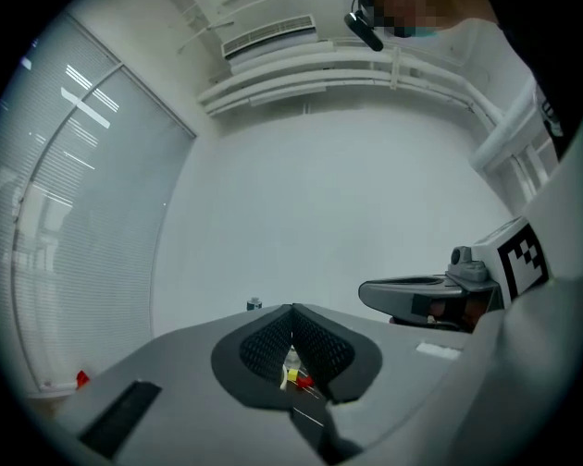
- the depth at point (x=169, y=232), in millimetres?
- Point (x=169, y=232) sits about 1005 mm away.
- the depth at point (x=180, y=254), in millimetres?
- Point (x=180, y=254) sits about 1102 mm away.
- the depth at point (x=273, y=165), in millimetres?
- Point (x=273, y=165) sits about 1114 mm away.
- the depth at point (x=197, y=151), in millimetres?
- Point (x=197, y=151) sits about 1202 mm away.
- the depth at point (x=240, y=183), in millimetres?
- Point (x=240, y=183) sits about 1158 mm away.
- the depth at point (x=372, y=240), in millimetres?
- Point (x=372, y=240) sits about 774 mm away.
